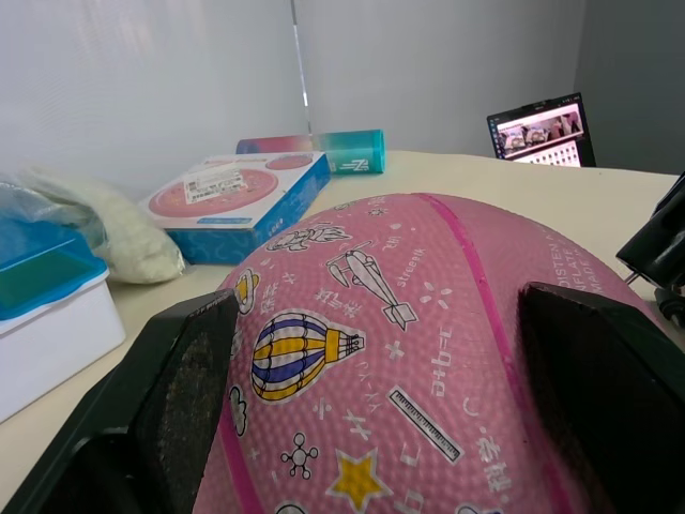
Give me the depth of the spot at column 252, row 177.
53.1 cm.
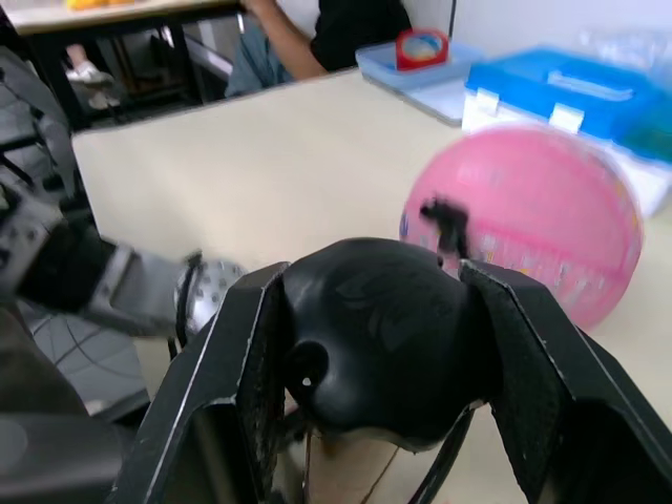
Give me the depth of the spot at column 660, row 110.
48.1 cm.
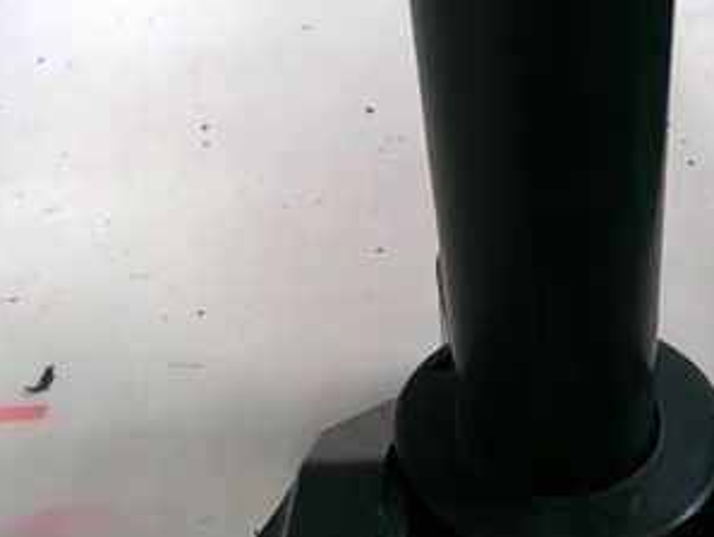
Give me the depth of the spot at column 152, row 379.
12.1 cm.
